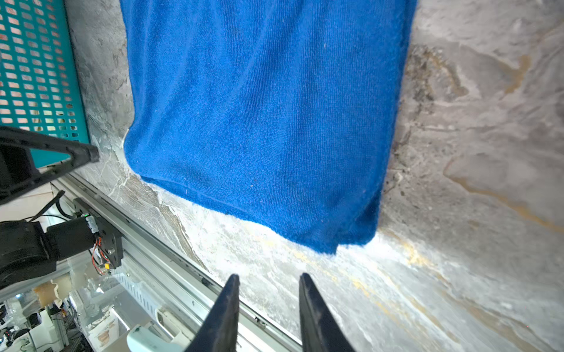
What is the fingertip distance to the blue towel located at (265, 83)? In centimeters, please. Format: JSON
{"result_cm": 11.7}
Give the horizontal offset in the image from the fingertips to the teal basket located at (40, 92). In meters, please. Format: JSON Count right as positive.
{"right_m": -0.324}
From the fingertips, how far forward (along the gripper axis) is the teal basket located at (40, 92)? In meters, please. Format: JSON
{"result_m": 0.241}
